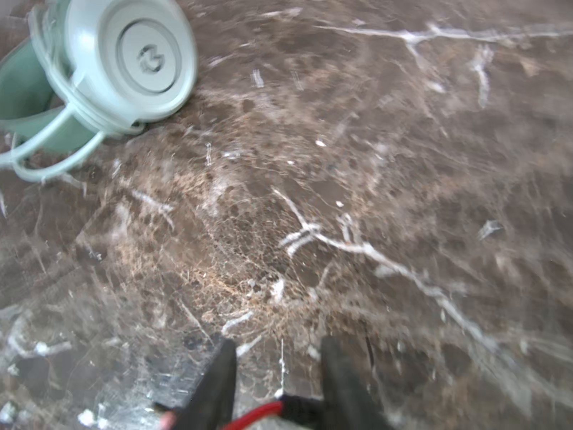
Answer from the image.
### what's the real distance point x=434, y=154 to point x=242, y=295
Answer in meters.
Just about 0.182 meters.

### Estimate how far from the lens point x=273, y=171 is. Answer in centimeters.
Looks like 20.9 centimeters.

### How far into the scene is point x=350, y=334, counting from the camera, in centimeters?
Close to 15.8 centimeters.

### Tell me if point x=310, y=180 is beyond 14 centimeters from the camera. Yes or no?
Yes

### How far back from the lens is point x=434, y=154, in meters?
It's 0.197 meters away.

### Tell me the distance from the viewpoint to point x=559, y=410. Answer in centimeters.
I'd say 13.5 centimeters.

